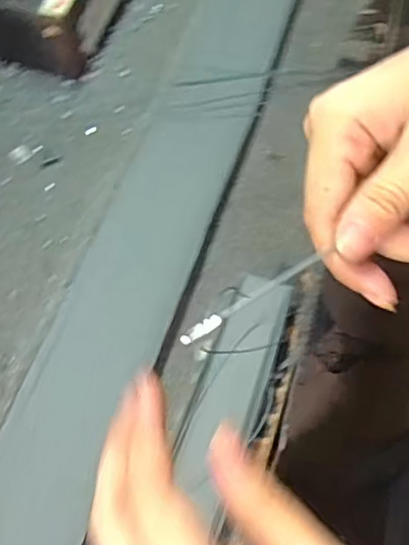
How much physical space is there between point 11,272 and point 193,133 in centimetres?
21.0

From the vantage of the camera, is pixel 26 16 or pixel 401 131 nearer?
pixel 401 131

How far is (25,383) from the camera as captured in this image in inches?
17.94

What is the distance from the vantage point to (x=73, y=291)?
0.488 m

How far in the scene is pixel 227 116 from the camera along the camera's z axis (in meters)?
0.554

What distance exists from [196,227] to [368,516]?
1.021 feet

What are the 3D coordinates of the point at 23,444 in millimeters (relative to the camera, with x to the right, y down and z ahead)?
(-135, 126, 442)

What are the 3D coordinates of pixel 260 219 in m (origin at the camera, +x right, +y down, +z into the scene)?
(0.049, -0.049, 0.525)

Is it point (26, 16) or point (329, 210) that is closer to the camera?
point (329, 210)

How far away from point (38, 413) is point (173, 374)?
4.16 inches

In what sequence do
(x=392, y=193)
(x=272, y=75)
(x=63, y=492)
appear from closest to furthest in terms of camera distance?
(x=392, y=193) → (x=63, y=492) → (x=272, y=75)

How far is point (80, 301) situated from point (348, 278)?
298 millimetres

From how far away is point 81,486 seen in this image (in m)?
0.447

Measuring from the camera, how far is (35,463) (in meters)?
0.442

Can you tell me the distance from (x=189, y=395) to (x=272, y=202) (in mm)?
191

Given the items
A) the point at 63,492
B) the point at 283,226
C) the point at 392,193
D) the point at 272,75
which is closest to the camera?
the point at 392,193

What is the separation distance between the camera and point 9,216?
0.521 meters

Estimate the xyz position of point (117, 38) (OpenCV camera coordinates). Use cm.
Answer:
(-9.7, -26.2, 63.1)

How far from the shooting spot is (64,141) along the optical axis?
0.564 metres

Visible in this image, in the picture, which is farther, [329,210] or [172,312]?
[172,312]

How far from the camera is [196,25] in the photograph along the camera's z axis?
0.653m

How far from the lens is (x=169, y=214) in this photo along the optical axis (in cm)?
51.4

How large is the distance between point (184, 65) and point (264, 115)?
4.19 inches
